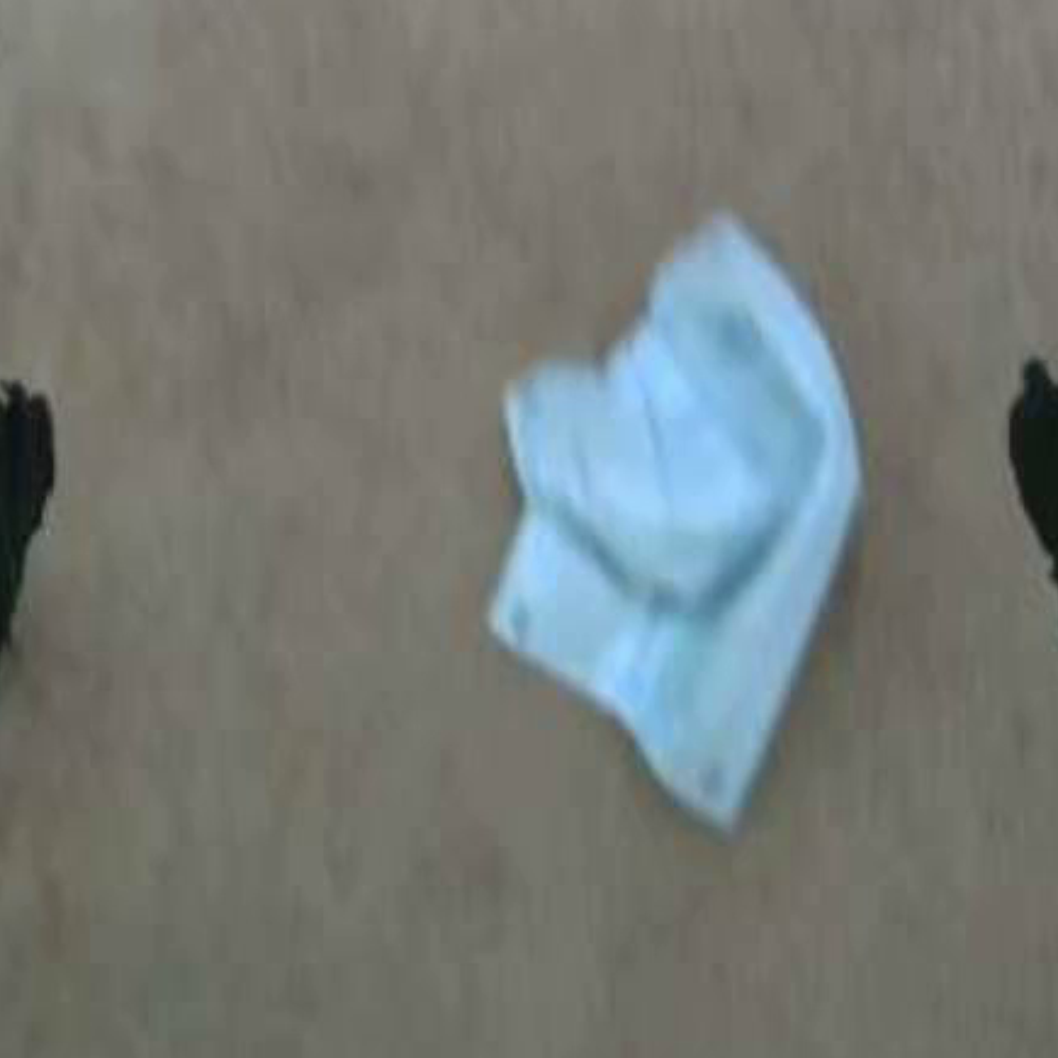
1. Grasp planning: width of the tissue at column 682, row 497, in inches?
Edge to edge, the tissue at column 682, row 497 spans 4.1 inches.
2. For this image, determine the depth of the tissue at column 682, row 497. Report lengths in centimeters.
From the viewpoint of this photo, the tissue at column 682, row 497 is 33.9 centimeters away.
